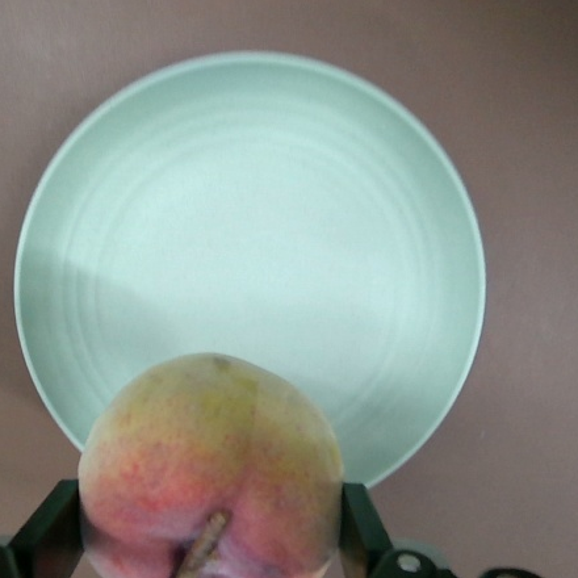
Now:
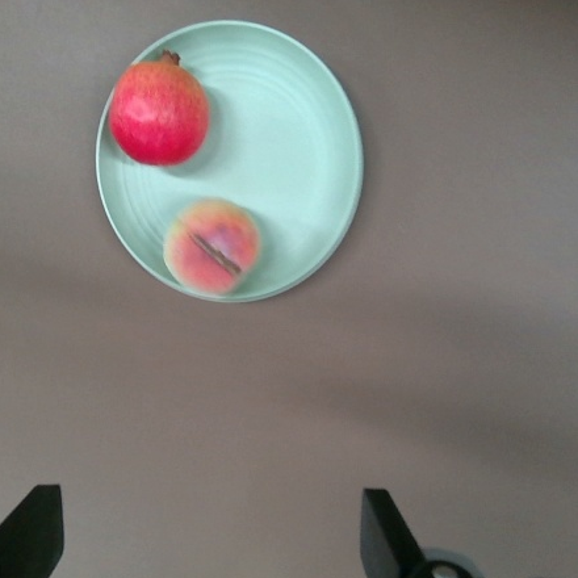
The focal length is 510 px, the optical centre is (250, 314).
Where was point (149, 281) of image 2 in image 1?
[69, 446]
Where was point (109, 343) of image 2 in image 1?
out of view
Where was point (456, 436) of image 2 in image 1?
out of view
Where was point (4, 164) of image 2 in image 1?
out of view
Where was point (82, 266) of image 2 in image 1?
out of view
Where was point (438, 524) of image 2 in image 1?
out of view
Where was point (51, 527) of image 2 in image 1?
on the gripper
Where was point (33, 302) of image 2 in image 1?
out of view
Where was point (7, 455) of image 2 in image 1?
out of view
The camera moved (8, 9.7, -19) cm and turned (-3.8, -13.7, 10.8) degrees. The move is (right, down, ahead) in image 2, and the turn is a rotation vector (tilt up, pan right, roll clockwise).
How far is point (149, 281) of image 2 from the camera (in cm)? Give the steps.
In image 1: (69, 446)
Lens distortion: small
Without the rotation = (69, 446) rotated by (3.8, 13.7, -10.8) degrees = (222, 424)
Parallax in y = 424 - 281 = 143 px
Pixels from centre = 424 - 314 = 110 px
Depth = (focal length * move down - pixels from centre * move ahead) / parallax = (510 * 9.7 - 110 * (-19)) / 143 = (4947 - (-2090)) / 143 = 7037 / 143 = 49.2 cm
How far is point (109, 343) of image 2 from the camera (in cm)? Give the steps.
In image 1: out of view, so can't triangulate
Estimated depth ~ 51.4 cm
